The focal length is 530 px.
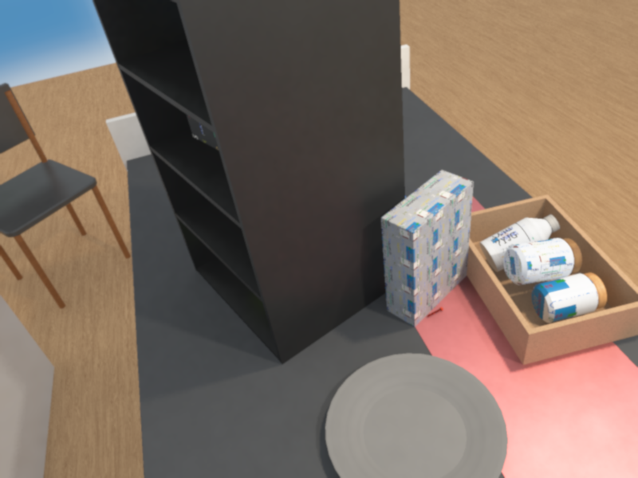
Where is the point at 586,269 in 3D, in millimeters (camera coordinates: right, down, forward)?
(478, 55, 948)

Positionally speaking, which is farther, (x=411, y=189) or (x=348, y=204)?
(x=411, y=189)

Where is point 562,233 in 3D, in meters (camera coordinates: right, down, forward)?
(0.458, -0.010, 0.999)

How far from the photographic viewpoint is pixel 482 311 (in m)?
0.933

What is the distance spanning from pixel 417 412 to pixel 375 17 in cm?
56.1

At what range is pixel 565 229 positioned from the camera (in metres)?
0.984

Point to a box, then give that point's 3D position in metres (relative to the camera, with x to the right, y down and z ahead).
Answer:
(427, 245), at (0.170, 0.011, 0.835)

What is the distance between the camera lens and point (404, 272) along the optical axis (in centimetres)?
85.7

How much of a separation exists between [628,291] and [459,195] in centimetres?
30.9

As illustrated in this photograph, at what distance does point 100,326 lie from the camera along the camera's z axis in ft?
7.556

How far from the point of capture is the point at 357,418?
79.7 centimetres

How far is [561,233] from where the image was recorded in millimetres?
1005

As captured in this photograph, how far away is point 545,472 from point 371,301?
1.281 feet

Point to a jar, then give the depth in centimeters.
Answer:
[541,260], 85.9 centimeters

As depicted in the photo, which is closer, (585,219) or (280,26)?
(280,26)

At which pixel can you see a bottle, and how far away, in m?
(517, 236), 0.933 m

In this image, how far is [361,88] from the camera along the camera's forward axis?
2.365 feet

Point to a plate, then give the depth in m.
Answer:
[415, 422], 0.784 m

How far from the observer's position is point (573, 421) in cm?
75.9

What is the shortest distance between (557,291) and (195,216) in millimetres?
643

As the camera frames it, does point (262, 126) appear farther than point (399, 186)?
No
